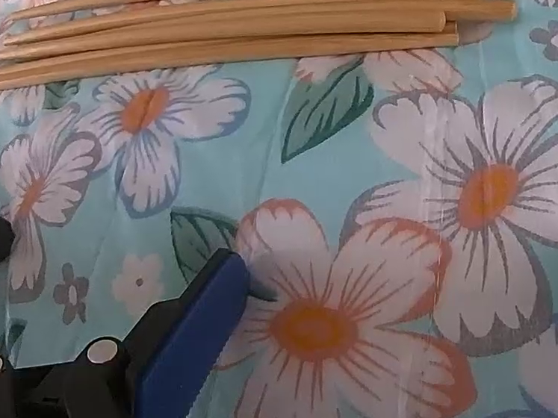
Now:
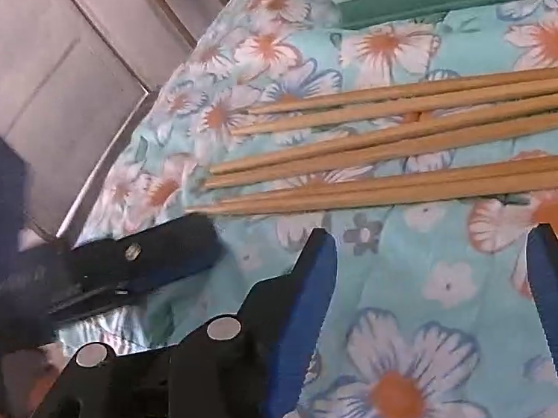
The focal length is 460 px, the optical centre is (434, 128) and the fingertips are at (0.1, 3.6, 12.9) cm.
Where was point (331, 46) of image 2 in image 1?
out of view
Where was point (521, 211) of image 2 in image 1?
[262, 311]
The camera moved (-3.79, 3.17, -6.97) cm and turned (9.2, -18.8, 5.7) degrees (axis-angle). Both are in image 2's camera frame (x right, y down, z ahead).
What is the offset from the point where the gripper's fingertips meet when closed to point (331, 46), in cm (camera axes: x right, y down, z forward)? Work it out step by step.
Match in image 1: out of view, so can't triangulate
Estimated depth ~ 28.4 cm
Right of the camera ~ -6.6 cm
Down from the camera ~ -5.2 cm
Offset = (right, down, depth) - fingertips = (-6.6, -5.2, 28.4) - (0.1, 3.6, 12.9) = (-6.7, -8.8, 15.5) cm
Between the fingers? no
